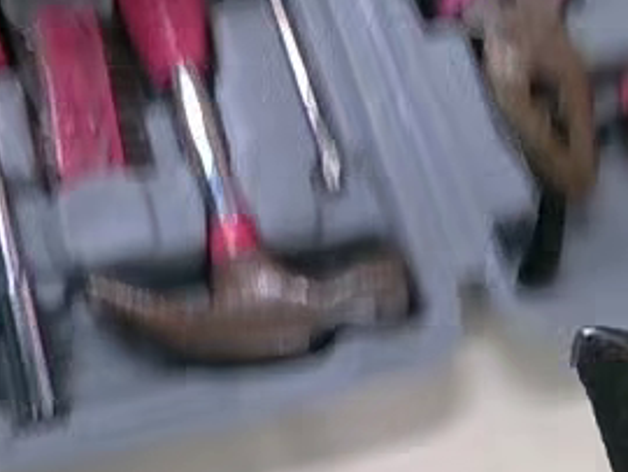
In this image, which is closer: the surface at (166,126) or the surface at (36,456)?
=> surface at (36,456)
From the camera, how far is the surface at (503,224) (centimetres)?
=> 23.2
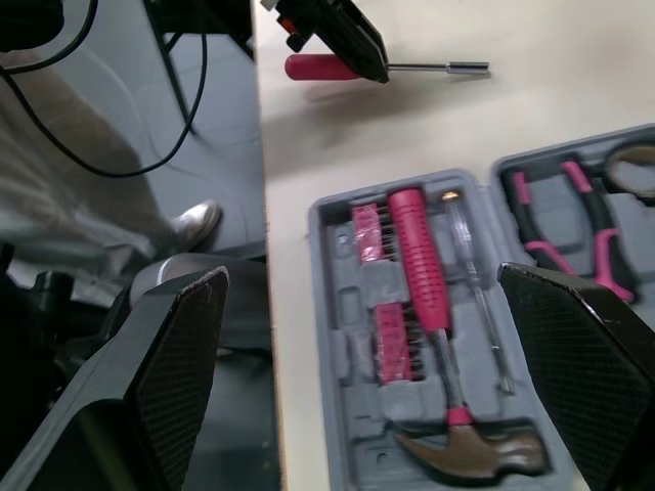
In this image, which is closer: the surface at (616,322) or the surface at (621,158)?
=> surface at (616,322)
From the camera, how far is the surface at (70,221) (centimetres)?
=> 77.7
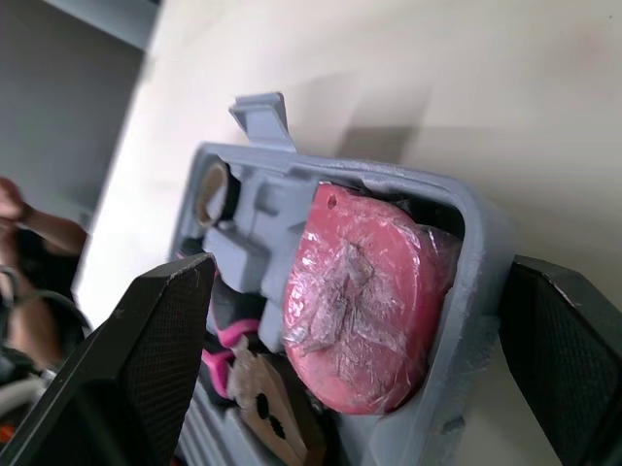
In this image, which is closer: the surface at (401,249) or the surface at (288,175)?
=> surface at (401,249)
From the camera, how far is the surface at (214,386) (centimetres)?
=> 16.4
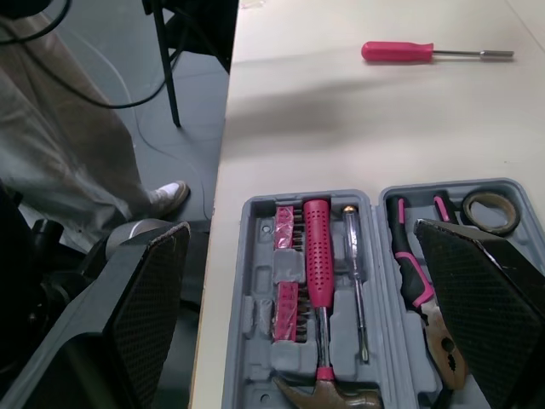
In this image, which is closer: the surface at (387,208) or the surface at (6,165)?
=> surface at (387,208)
From the camera, how far is the surface at (150,344) (centimetres)?
=> 7.0
